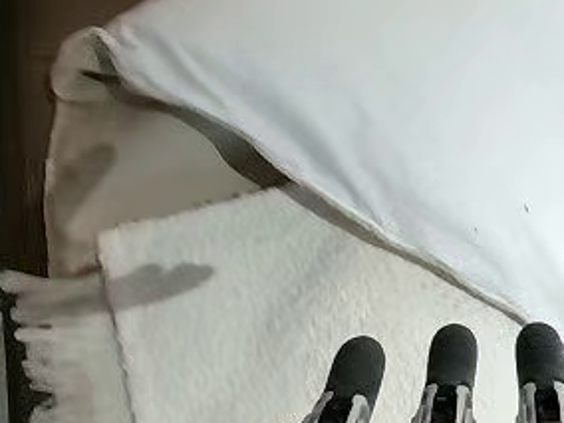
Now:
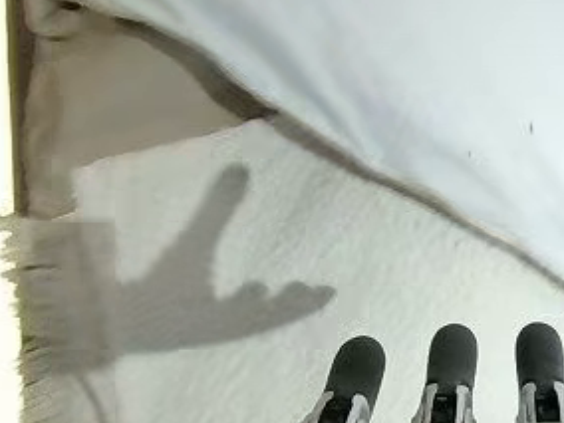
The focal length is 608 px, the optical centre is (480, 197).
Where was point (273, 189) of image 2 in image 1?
[289, 251]
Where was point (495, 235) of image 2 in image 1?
[491, 298]
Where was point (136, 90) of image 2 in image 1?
[158, 157]
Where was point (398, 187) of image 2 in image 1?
[406, 255]
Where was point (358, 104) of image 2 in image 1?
[376, 181]
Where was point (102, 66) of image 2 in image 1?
[125, 133]
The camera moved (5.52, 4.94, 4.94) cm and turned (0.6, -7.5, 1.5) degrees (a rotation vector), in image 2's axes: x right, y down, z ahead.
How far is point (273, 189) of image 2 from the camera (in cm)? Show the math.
In image 1: (289, 251)
Lens distortion: small
Without the rotation = (289, 251) rotated by (-0.6, 7.5, -1.5) degrees = (375, 259)
Disparity in x = 375 − 273 = 102 px
Pixels from centre = 375 − 480 = -105 px
Depth = (focal length × move right − pixels from centre × move ahead) / disparity = (608 × 5.52 − (-105) × 4.94) / 102 = (3356.16 − (-518.7)) / 102 = 3874.86 / 102 = 38.0 cm
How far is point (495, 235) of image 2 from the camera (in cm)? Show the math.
In image 1: (491, 298)
Lens distortion: small
Without the rotation = (491, 298) rotated by (-0.6, 7.5, -1.5) degrees = (574, 304)
Disparity in x = 574 − 495 = 79 px
Pixels from centre = 574 − 480 = 94 px
Depth = (focal length × move right − pixels from centre × move ahead) / disparity = (608 × 5.52 − 94 × 4.94) / 79 = (3356.16 − 464.36) / 79 = 2891.8 / 79 = 36.6 cm
